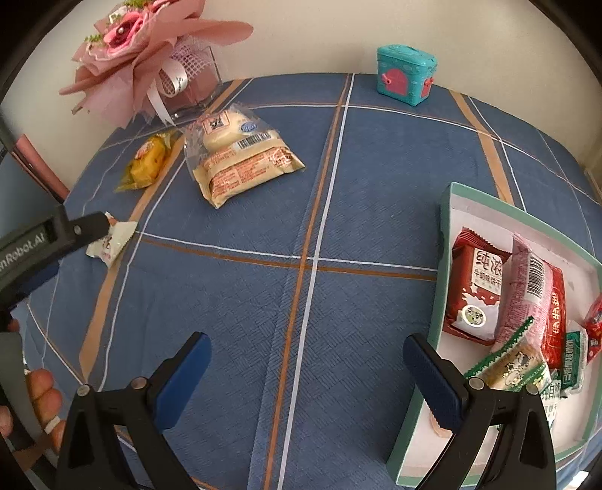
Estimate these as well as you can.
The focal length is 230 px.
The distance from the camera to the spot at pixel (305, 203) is 20.4cm.
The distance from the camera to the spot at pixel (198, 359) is 8.6cm.
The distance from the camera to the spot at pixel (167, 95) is 21.5cm.
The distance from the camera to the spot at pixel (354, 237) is 18.5cm.
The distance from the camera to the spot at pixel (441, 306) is 13.1cm.
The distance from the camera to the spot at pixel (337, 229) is 18.9cm.
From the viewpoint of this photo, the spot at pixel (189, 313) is 17.5cm away.
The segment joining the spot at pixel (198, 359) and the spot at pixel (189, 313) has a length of 10.4cm.
